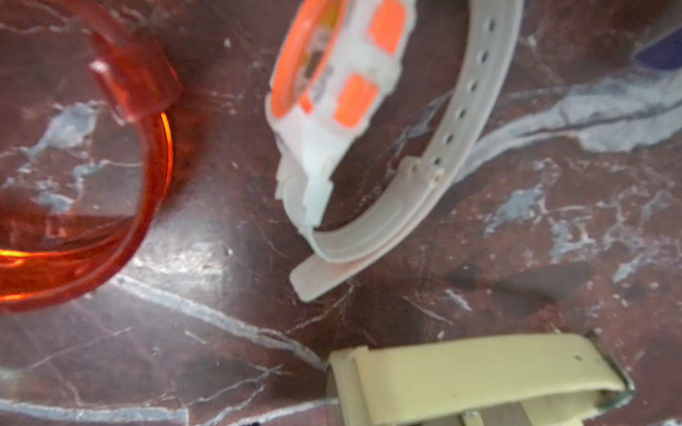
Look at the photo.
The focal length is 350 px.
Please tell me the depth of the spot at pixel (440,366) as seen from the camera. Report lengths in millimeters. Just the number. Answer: 82
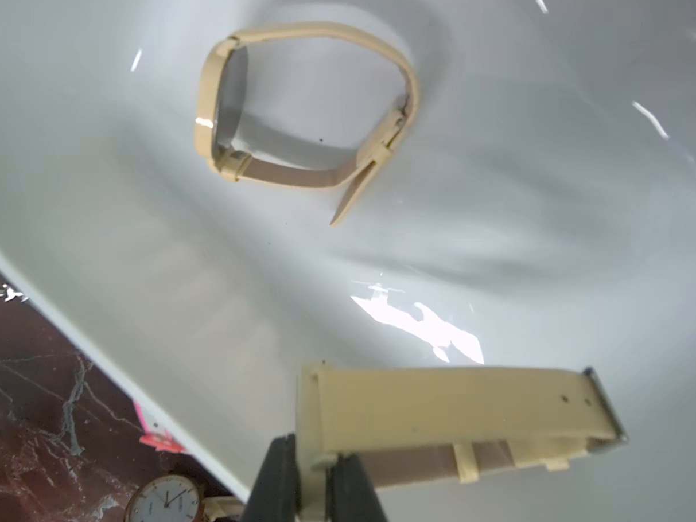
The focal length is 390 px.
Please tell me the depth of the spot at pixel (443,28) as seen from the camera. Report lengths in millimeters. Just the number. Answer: 119
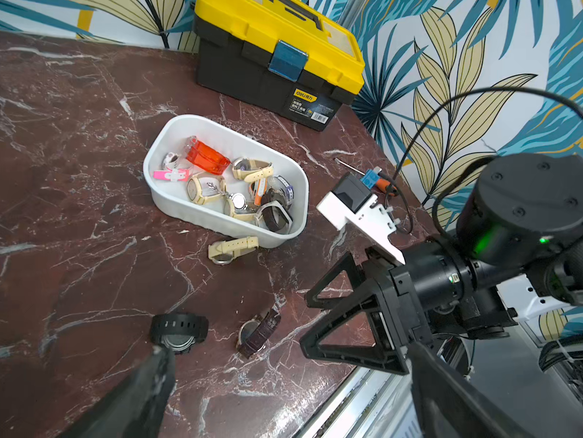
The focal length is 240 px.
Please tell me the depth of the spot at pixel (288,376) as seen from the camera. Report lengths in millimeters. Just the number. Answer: 340
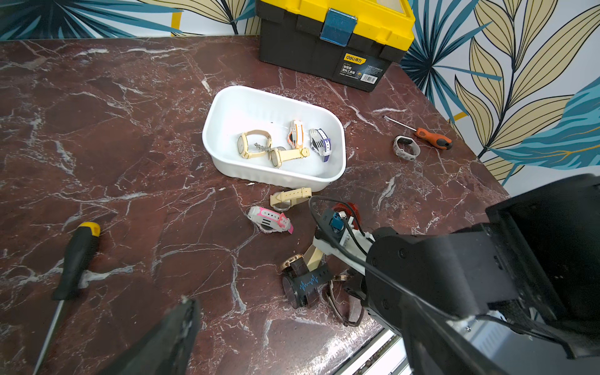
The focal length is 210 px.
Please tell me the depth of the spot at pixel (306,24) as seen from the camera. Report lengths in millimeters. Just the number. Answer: 451
